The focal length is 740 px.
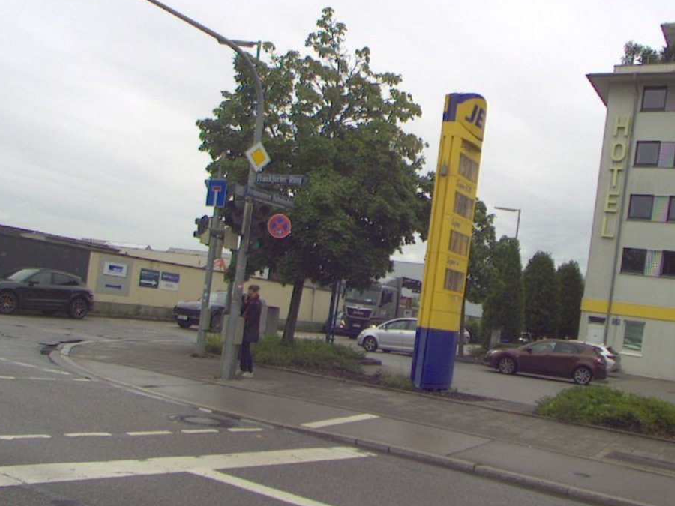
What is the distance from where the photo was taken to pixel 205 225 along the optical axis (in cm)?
1630

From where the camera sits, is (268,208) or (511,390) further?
(511,390)

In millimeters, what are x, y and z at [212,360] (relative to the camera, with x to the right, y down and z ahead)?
(-2734, 2271, 16275)

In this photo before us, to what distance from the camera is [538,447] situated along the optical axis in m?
9.85

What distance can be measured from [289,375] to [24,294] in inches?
570

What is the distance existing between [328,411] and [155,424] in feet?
10.5

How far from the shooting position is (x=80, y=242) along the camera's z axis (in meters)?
33.5

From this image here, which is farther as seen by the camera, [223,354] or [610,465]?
[223,354]

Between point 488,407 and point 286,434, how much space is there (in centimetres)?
528

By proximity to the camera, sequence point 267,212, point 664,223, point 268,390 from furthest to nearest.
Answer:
point 664,223 > point 267,212 > point 268,390

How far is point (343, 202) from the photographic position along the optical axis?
643 inches

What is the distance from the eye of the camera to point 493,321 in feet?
118

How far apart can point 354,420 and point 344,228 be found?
5.95 m

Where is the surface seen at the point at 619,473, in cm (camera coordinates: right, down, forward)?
(344, 258, 871)

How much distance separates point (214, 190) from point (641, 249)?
27820mm

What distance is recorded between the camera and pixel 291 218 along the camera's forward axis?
52.5 feet

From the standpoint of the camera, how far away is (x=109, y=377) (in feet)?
40.4

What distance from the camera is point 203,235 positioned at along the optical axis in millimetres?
16810

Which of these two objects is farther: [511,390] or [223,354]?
[511,390]

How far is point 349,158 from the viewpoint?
17508 mm

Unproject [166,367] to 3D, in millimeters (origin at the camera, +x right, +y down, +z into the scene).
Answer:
(-3276, 2137, 14285)

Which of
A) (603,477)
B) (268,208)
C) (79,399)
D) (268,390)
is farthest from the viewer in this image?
(268,208)

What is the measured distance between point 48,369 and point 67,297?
50.0 ft
